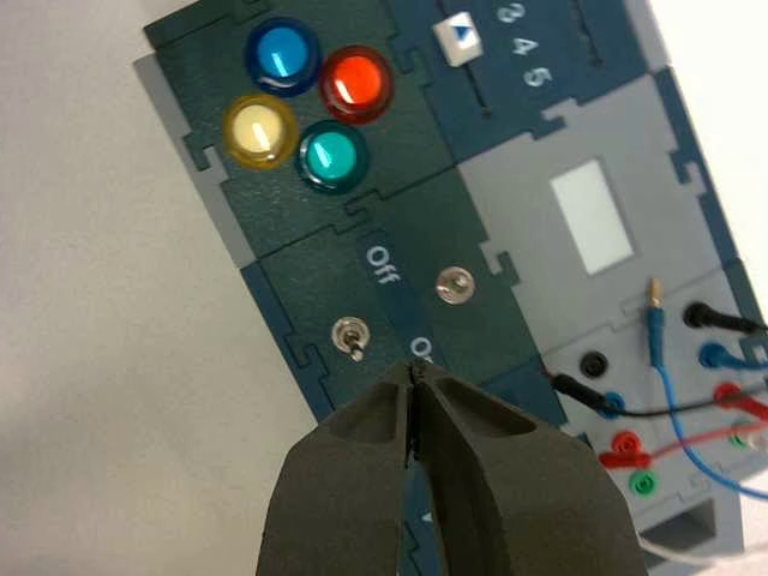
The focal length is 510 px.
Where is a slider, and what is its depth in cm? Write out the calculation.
Position in the image: (461, 36)
Edges: (441, 47), (476, 32)
Apparent size = √((476 - 441)² + (47 - 32)²) = 38 px
Actual size ≈ 1.6 cm
Distance = focal length · actual size / apparent size = 510 · 1.6 / 38 = 21.5 cm
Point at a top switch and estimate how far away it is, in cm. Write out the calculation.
Position in the image: (456, 287)
Edges: (437, 277), (473, 295)
Apparent size = √((473 - 437)² + (295 - 277)²) = 40 px
Actual size ≈ 1.8 cm
Distance = focal length · actual size / apparent size = 510 · 1.8 / 40 = 22.9 cm
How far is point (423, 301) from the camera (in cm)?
23.6
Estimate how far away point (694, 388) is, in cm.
24.8
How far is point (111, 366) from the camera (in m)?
0.317
